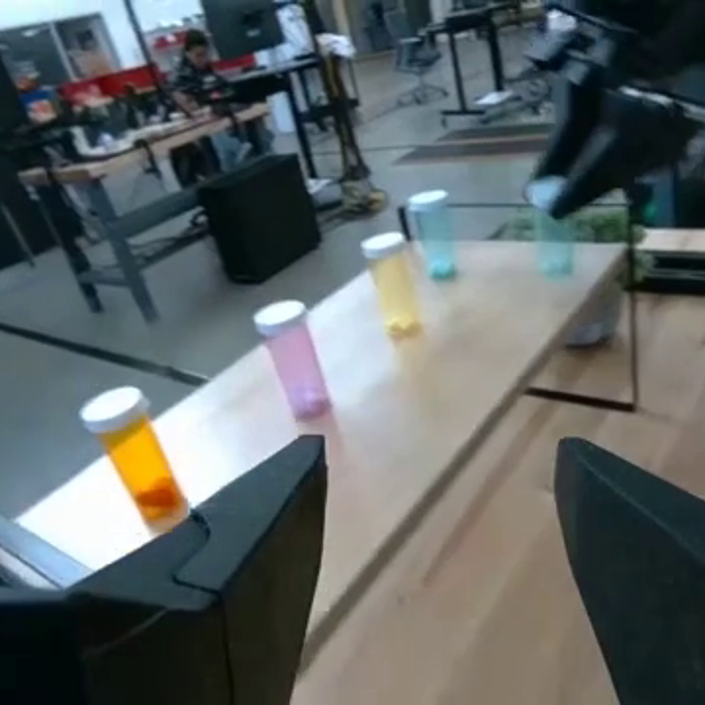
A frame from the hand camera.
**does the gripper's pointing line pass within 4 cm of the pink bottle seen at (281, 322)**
no

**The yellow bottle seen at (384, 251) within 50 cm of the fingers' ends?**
yes

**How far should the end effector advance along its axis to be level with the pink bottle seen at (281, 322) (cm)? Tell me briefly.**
About 21.1 cm along the axis.

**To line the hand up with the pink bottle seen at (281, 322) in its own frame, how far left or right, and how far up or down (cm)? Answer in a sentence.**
Move 6.9 cm left and 3.7 cm down.

